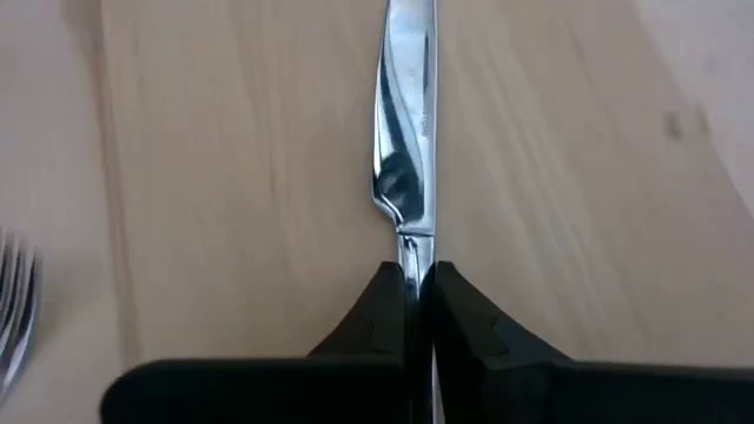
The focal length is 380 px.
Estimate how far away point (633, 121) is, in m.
0.116
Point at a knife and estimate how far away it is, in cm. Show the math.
Location: (407, 66)
Opposite edges: (383, 211), (435, 211)
Size in pixels = 435 - 383 = 52 px
Physical size ~ 1.5 cm
Distance from the camera = focal length * physical size / size in pixels = 380 * 1.5 / 52 = 11.0 cm
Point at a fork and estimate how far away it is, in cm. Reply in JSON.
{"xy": [19, 263], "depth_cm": 10.8}
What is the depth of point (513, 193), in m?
0.111
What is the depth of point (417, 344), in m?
0.094
